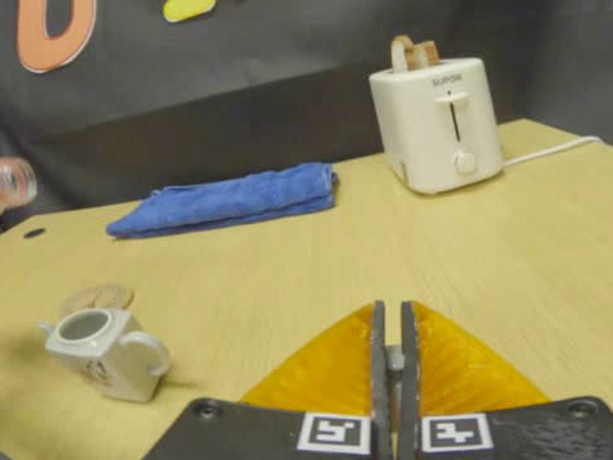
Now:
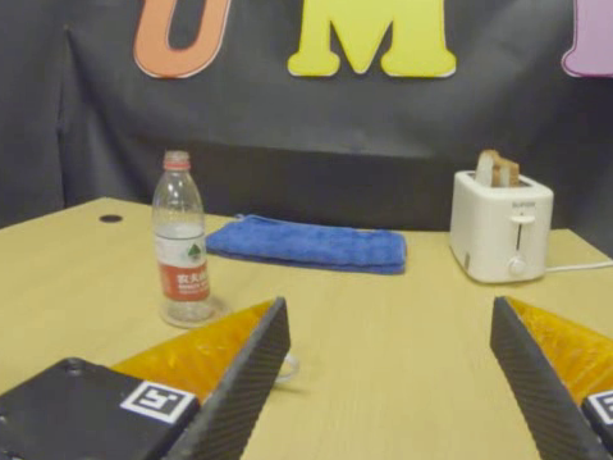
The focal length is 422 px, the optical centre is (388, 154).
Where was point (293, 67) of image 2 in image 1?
[170, 13]
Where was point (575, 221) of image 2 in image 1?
[527, 107]
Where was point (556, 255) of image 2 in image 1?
[512, 145]
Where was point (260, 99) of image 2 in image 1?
[145, 58]
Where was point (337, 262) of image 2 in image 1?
[256, 207]
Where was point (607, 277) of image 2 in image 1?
[583, 156]
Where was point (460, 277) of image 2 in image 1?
[402, 194]
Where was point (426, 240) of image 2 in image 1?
[362, 165]
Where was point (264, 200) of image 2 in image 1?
[181, 166]
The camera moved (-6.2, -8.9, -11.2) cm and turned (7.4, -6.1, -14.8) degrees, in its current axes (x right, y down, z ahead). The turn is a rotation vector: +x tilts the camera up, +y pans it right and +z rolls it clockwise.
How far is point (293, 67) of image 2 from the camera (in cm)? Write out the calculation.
Match in image 1: (170, 13)
Lens distortion: too large to triangulate
Depth by eye ≈ 93.9 cm
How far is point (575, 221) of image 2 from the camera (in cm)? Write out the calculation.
Match in image 1: (527, 107)
Lens distortion: too large to triangulate
Depth by eye ≈ 84.3 cm
